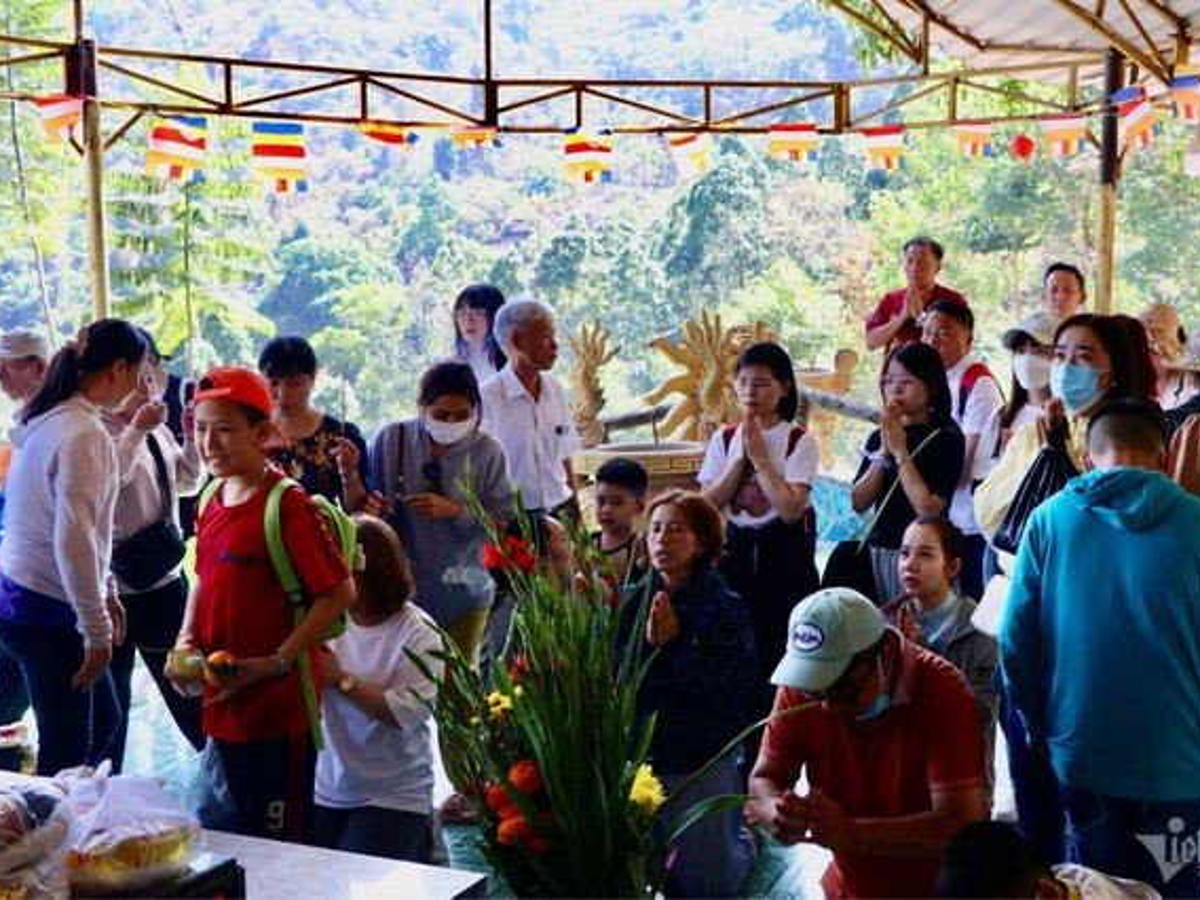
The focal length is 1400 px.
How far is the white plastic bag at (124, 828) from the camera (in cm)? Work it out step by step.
Edges: (69, 831), (201, 831)
True size ≈ 15.3 cm
Size in the image = 201 - 69 = 132 px
Depth = focal length * true size / size in the image = 1400 * 15.3 / 132 = 162.3 cm
